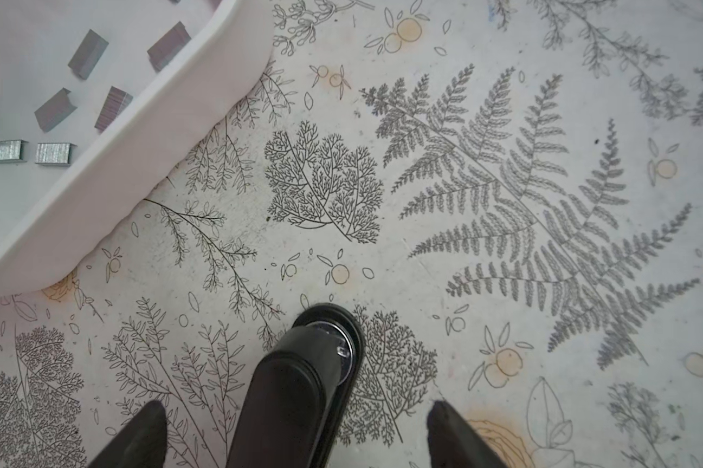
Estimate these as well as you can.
L/R offset to the black stapler seen at 305,359 - right 0.3 cm
TCP to the black stapler seen at 305,359 along tool axis - 2.9 cm
